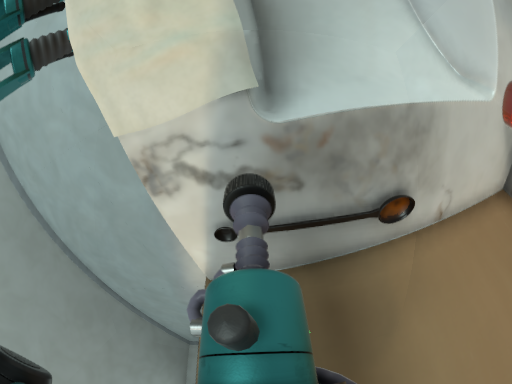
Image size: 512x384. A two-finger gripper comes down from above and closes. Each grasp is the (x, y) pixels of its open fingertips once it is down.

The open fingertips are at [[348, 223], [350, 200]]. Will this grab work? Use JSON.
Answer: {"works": true}

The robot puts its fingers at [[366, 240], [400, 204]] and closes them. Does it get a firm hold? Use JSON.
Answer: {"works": false, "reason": "slips"}

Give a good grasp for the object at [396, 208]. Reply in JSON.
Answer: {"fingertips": [[346, 223], [347, 201]]}

